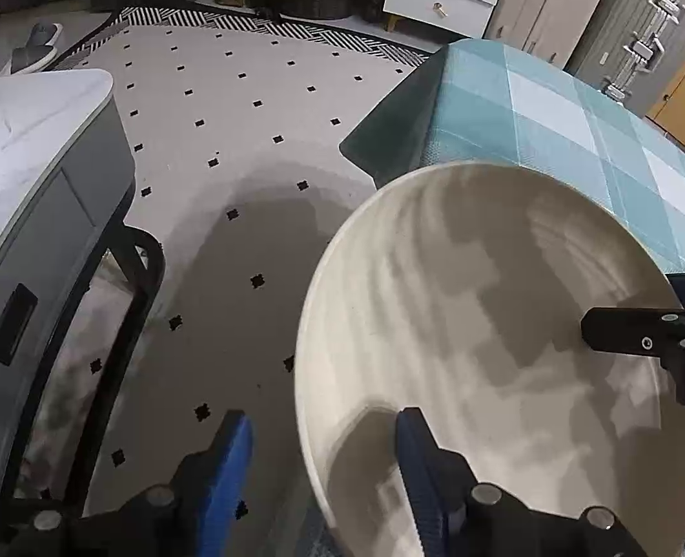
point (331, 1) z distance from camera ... 113.4 cm.
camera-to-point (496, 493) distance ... 7.2 cm.
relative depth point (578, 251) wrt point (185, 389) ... -35.3 cm.
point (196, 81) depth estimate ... 90.7 cm.
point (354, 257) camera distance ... 13.9 cm.
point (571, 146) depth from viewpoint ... 23.9 cm.
